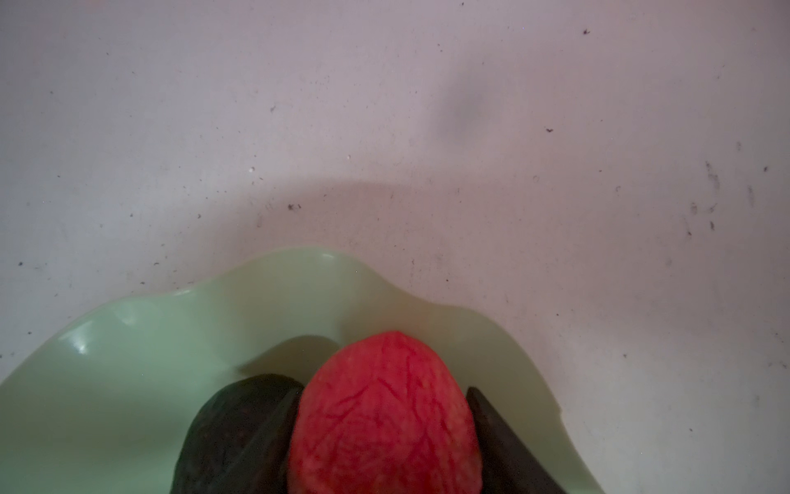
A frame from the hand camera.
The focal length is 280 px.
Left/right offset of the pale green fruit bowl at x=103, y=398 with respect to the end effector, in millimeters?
Measured sideways from the fingers, the position of the pale green fruit bowl is 97mm to the left.

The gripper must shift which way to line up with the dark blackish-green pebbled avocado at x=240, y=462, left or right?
To bring the tool in line with the dark blackish-green pebbled avocado at x=240, y=462, nudge it left.

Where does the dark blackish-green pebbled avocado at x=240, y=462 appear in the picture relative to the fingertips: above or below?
The dark blackish-green pebbled avocado at x=240, y=462 appears below the fingertips in the picture.

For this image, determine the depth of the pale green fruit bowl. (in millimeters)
The image puts the pale green fruit bowl at a depth of 97mm.

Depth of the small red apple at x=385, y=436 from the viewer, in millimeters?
The distance between the lens and the small red apple is 70mm.

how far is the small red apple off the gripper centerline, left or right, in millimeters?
For the fingers to line up with the small red apple, the hand should shift 2mm to the right.

